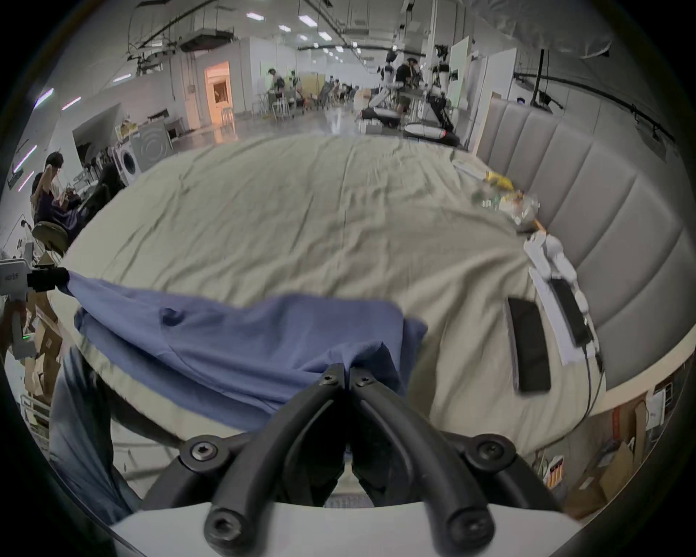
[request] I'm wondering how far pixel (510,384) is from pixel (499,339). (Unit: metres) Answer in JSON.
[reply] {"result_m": 0.067}
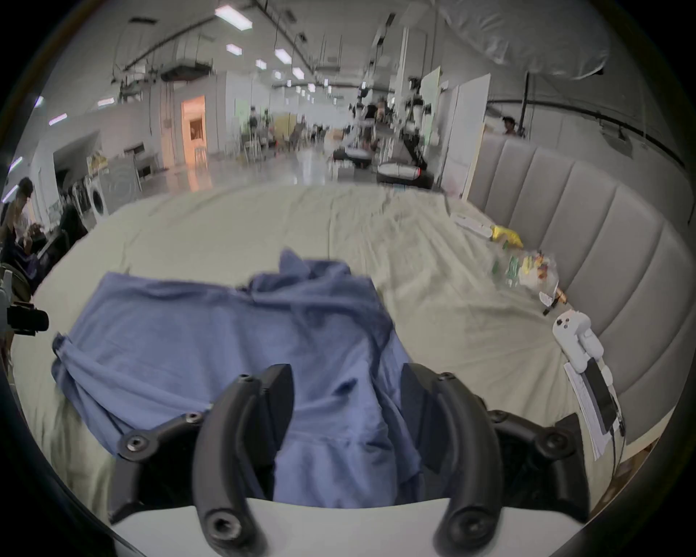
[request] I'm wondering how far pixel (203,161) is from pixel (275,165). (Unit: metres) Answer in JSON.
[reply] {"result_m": 3.155}
